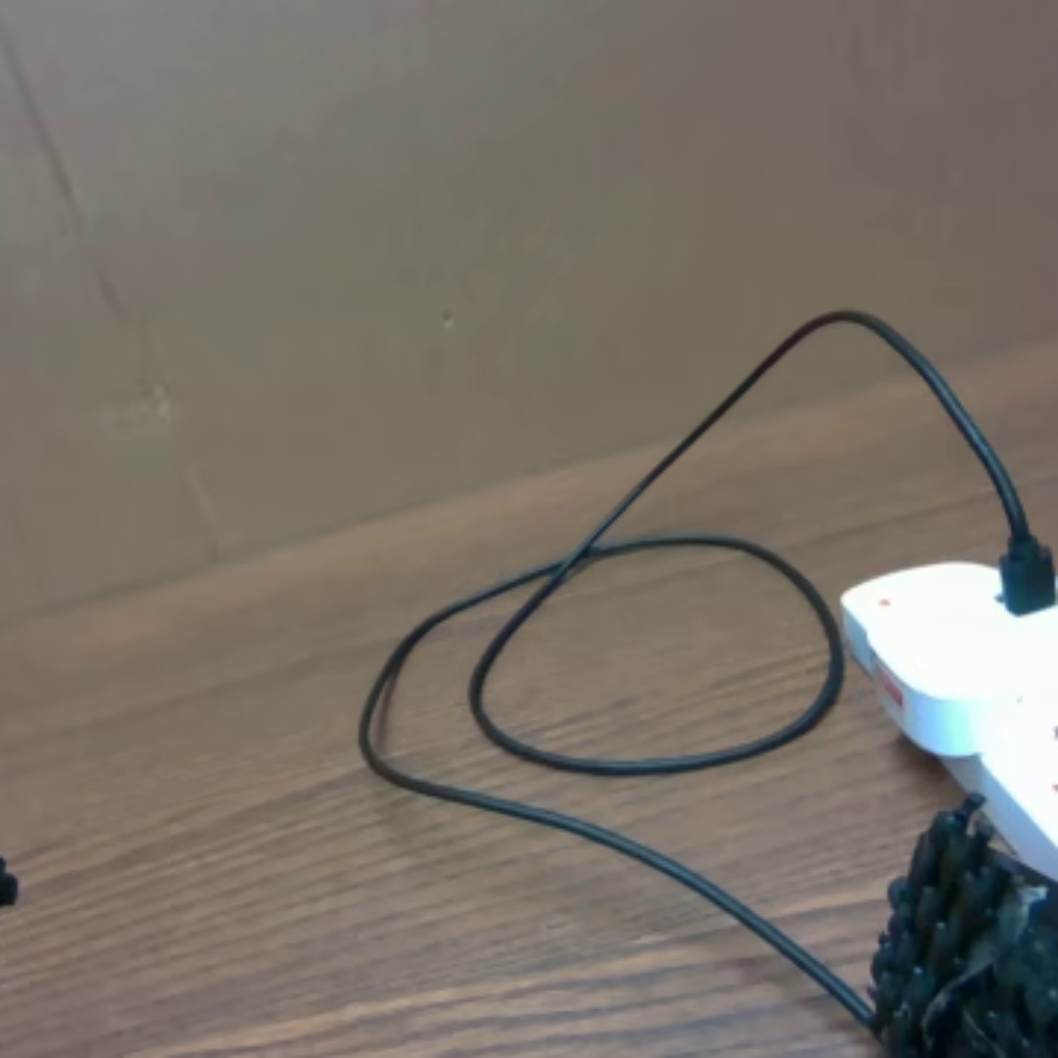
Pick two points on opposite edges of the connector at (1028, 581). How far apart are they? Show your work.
True size ≈ 2.3 cm
Edges: (1023, 539), (1032, 612)
Size in pixels = √((1032 − 1023)² + (612 − 539)²) = 74 px
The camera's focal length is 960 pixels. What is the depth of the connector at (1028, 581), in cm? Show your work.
Distance from the camera = focal length × true size / size in pixels = 960 × 2.3 / 74 = 29.8 cm
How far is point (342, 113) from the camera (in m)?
0.543
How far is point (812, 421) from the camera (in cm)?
58.9
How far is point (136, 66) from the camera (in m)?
0.530
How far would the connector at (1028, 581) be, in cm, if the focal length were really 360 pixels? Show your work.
Distance from the camera = focal length × true size / size in pixels = 360 × 2.3 / 74 = 11.2 cm
